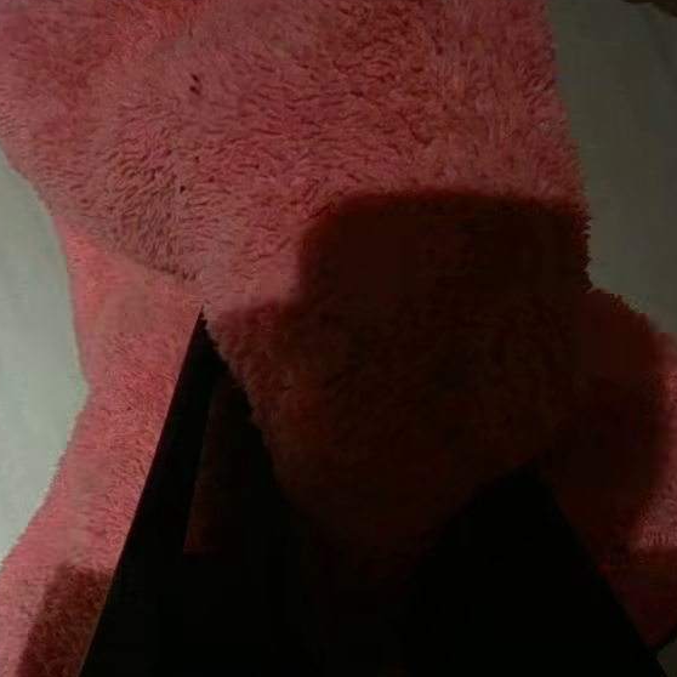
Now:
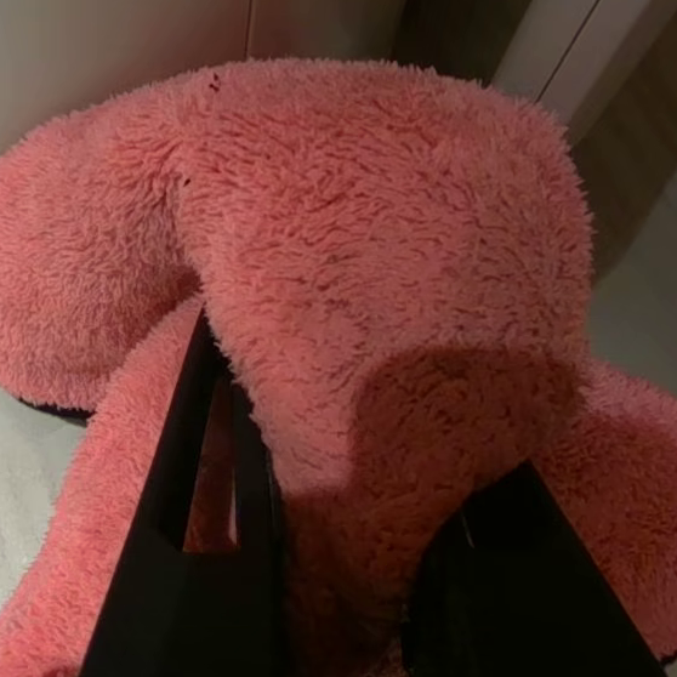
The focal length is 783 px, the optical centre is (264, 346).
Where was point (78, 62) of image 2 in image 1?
out of view
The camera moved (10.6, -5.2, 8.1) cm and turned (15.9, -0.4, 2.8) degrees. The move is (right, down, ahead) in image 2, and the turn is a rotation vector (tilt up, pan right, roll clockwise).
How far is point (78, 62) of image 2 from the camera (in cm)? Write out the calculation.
Same point in image 1: out of view, so can't triangulate
Depth by eye ≈ 14.1 cm
